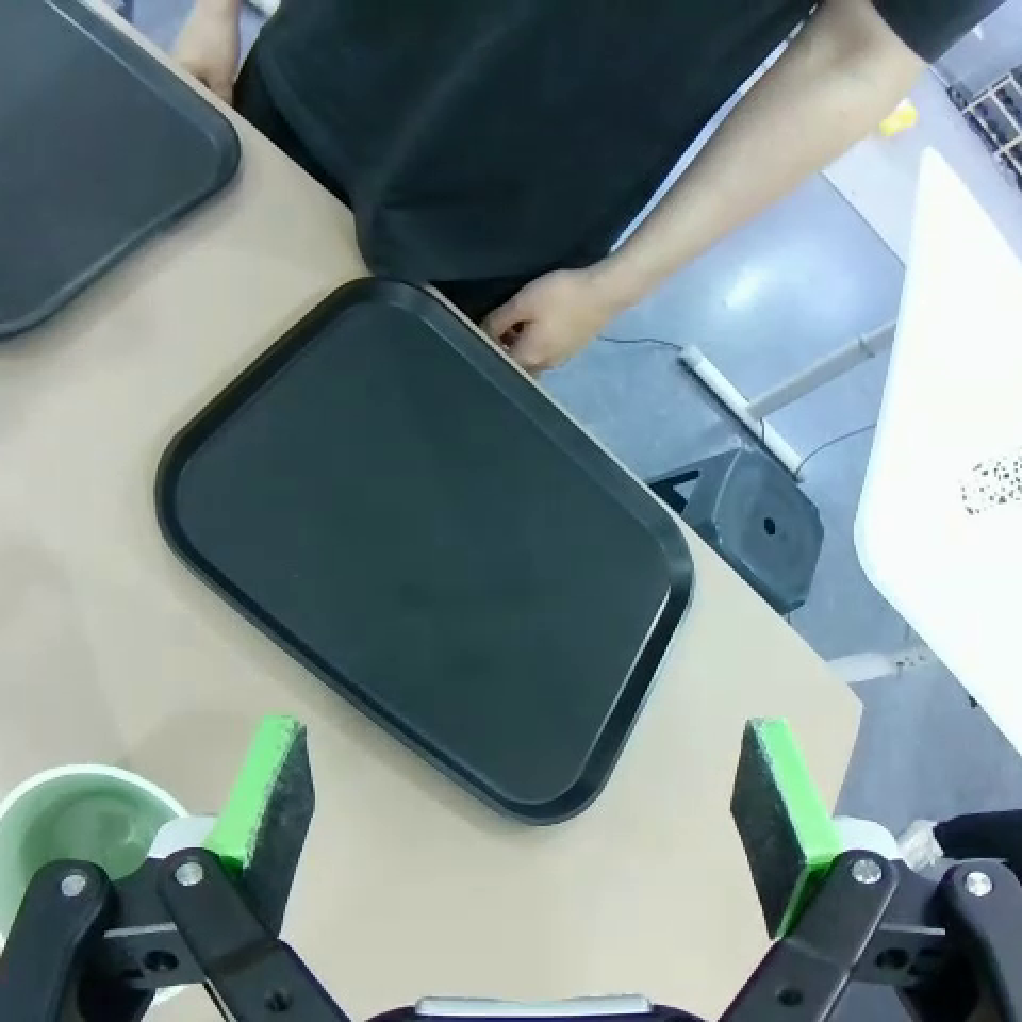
Edge to edge, the black tray seen at (382, 495) spans 0.34 m.
Measured from the camera, the black tray seen at (382, 495) is 0.48 m away.
